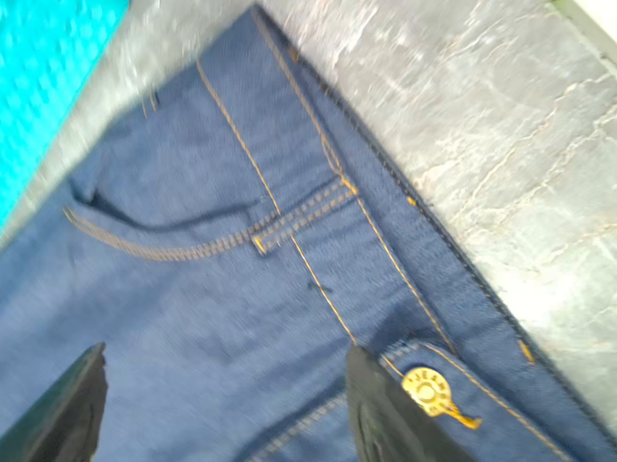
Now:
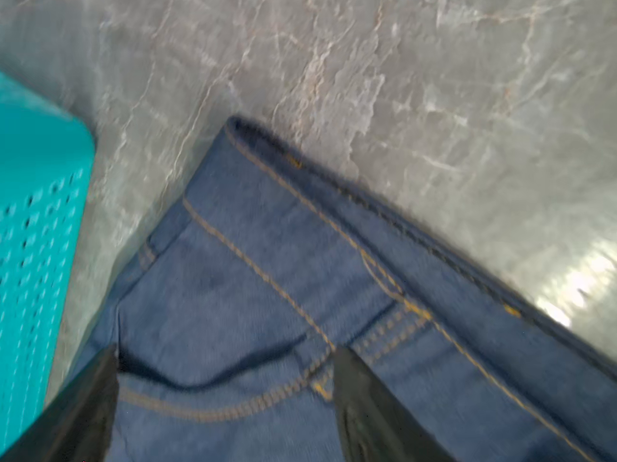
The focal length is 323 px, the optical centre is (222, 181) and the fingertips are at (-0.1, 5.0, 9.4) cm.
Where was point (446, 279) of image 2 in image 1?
[374, 170]
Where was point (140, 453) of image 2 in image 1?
[84, 285]
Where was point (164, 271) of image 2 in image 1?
[161, 121]
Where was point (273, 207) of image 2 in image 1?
[268, 83]
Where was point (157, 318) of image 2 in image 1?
[141, 161]
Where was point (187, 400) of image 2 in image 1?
[144, 239]
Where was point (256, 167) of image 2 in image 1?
[266, 45]
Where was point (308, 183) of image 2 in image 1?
[299, 73]
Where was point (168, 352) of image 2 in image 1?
[141, 194]
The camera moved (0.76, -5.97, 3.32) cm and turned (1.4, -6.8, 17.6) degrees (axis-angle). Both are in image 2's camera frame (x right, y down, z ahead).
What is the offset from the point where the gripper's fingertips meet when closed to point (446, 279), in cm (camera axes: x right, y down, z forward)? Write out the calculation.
Same point in image 1: (374, 170)
Lens distortion: small
With the camera's turn undone = (374, 170) rotated by (-1.4, 6.8, -17.6) degrees = (413, 123)
Shift in y = 123 - 279 = -156 px
Pixels from centre = 123 - 181 = -58 px
Depth = (focal length * move down - pixels from centre * move ahead) / shift = (323 * (-5.97) - (-58) * 3.32) / (-156) = (-1928.31 - (-192.56)) / (-156) = -1735.75 / (-156) = 11.1 cm
Right of the camera ≈ 7.7 cm
Down from the camera ≈ 3.2 cm
From the fingertips = (right, down, depth) - fingertips = (7.7, 3.2, 11.1) - (-0.1, 5.0, 9.4) = (7.8, -1.8, 1.7) cm
Between the fingers? no
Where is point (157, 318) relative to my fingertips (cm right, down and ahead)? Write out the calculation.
Same point in image 1: (141, 161)
Lens distortion: small, but non-square pixels can throw off triangulation
Depth by eye ≈ 16.8 cm
Right of the camera ≈ -3.4 cm
Down from the camera ≈ 6.7 cm
From the fingertips = (right, down, depth) - fingertips = (-3.4, 6.7, 16.8) - (-0.1, 5.0, 9.4) = (-3.3, 1.7, 7.4) cm
Between the fingers? no
